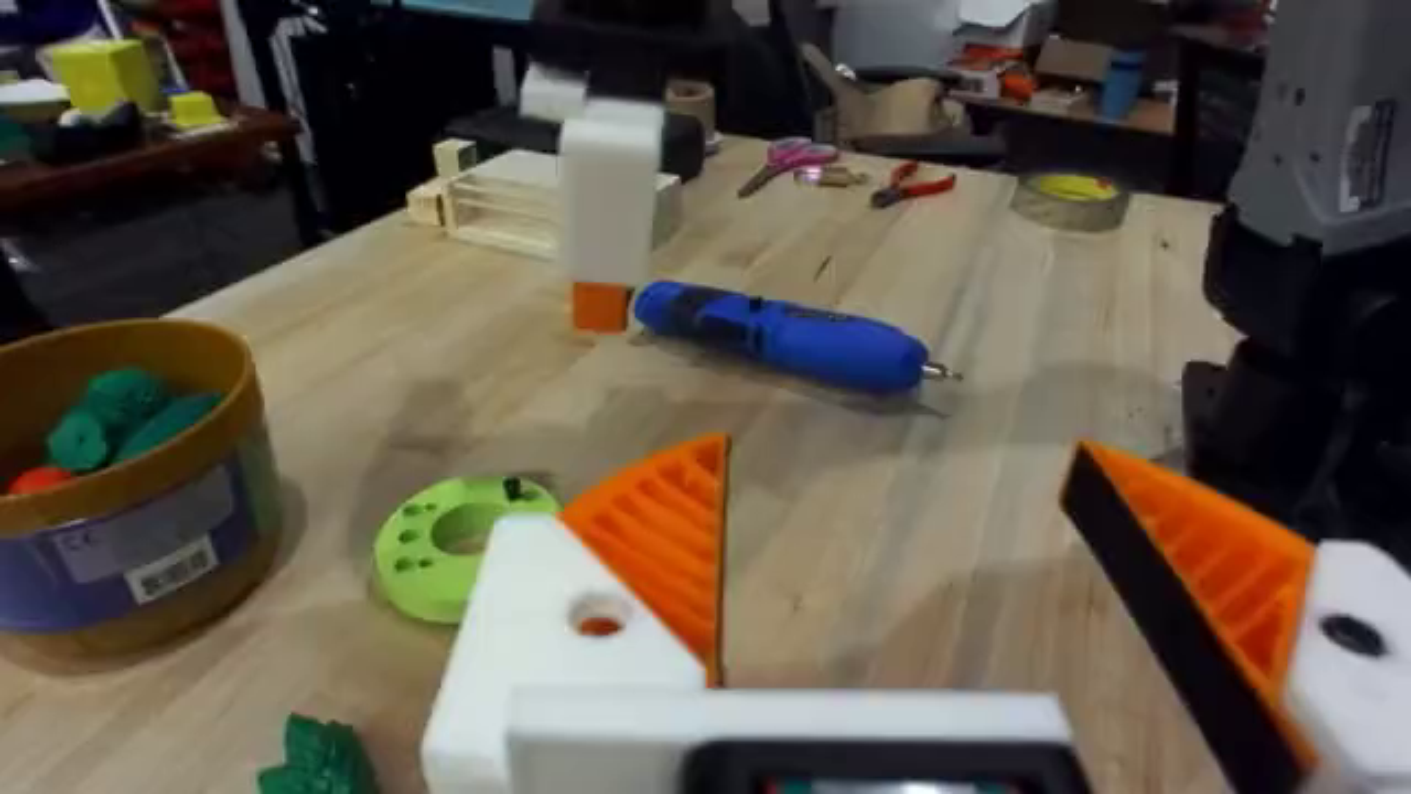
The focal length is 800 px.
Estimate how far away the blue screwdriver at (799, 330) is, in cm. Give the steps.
Physical span ≈ 4.3 cm
Opposite edges: (791, 372), (804, 307)
Span in the image = √((804 − 791)² + (372 − 307)²) = 66 px
Distance from the camera = focal length × physical span ÷ span in the image = 800 × 4.3 ÷ 66 = 52.1 cm
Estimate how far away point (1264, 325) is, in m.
0.381
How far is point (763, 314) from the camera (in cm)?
53.3
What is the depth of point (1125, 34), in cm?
197.0
